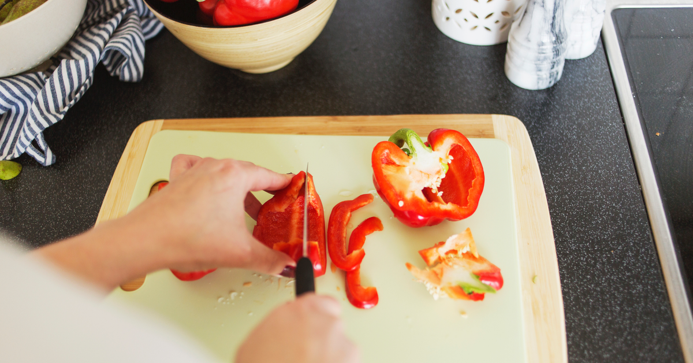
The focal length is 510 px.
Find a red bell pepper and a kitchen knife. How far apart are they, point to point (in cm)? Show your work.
Red bell pepper: pixel (427, 177), depth ≈ 43.0 cm
Kitchen knife: pixel (304, 260), depth ≈ 33.0 cm
Gap in the image plane ≈ 10.9 cm
Depth gap = 43.0 - 33.0 = 10.0 cm
Distance = √(gap in the image plane² + depth gap²) = √(10.9² + 10.0²) = 14.8 cm
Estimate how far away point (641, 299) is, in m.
0.413
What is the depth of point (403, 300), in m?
0.405
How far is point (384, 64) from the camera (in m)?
0.587
